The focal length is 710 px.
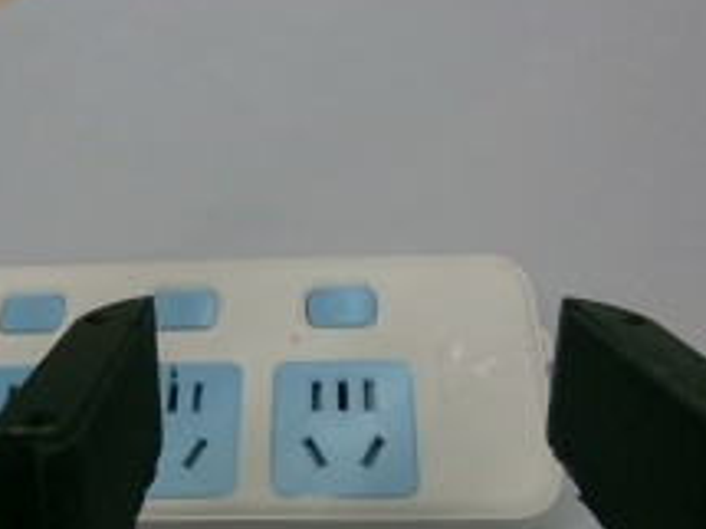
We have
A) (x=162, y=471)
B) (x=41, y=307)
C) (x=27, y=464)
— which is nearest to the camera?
(x=27, y=464)

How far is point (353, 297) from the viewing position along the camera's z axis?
0.19 metres

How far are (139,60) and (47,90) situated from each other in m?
0.04

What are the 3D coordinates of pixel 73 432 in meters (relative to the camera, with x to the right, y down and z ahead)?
(-0.028, 0.017, 0.068)

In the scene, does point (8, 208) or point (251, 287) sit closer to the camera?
point (251, 287)

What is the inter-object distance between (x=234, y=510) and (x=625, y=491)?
0.325 ft

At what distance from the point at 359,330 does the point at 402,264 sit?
2.3 centimetres

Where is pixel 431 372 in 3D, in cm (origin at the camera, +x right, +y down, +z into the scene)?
(1.9, 2.7, 17.8)

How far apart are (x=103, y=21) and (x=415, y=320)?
19.8cm

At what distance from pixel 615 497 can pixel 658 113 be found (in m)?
0.21

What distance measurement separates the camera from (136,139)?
0.26 m

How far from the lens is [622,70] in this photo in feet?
0.90

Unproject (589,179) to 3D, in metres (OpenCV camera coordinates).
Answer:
(0.079, -0.028, 0.247)

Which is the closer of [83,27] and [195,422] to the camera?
[195,422]

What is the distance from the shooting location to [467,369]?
7.00 inches

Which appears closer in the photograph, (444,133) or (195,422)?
(195,422)

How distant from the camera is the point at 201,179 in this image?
24.8 cm

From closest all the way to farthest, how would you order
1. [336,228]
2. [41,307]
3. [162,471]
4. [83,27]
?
[162,471] → [41,307] → [336,228] → [83,27]

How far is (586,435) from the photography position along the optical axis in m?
0.09

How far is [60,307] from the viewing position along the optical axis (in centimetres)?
18.7

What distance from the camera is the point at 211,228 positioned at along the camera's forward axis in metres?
0.24

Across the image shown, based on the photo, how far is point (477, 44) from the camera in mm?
282

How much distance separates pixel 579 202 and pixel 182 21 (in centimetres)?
17.2
